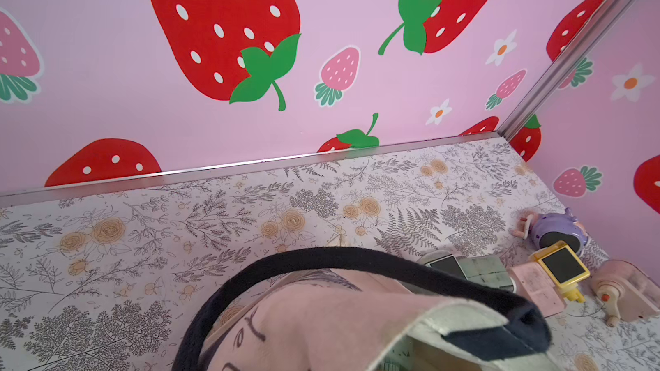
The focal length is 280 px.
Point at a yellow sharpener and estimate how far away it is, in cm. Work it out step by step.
Location: (562, 264)
Edge pixels: (553, 282), (579, 258)
Size in the image = √((579 - 553)² + (282 - 258)²) = 35 px
Physical size ≈ 5.2 cm
Distance = focal length × physical size / size in the image = 280 × 5.2 / 35 = 41.6 cm
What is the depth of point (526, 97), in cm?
66.7
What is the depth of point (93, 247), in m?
0.36
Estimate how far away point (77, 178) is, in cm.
39.8
